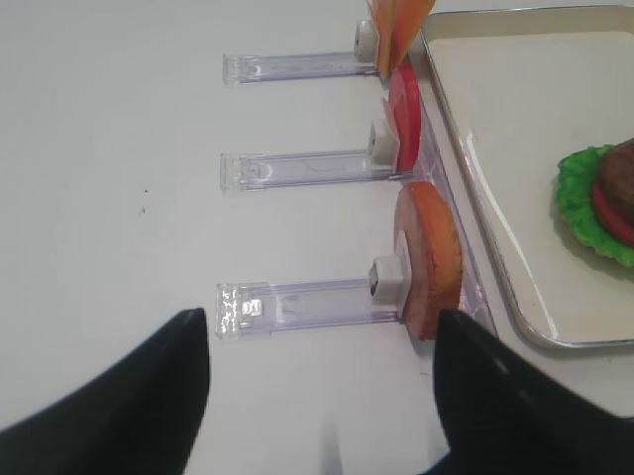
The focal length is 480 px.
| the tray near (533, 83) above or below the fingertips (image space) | above |
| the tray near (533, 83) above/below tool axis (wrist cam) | up 1.6 cm |
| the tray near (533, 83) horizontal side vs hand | right |
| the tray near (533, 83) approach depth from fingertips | 38.6 cm |
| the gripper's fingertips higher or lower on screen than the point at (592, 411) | higher |
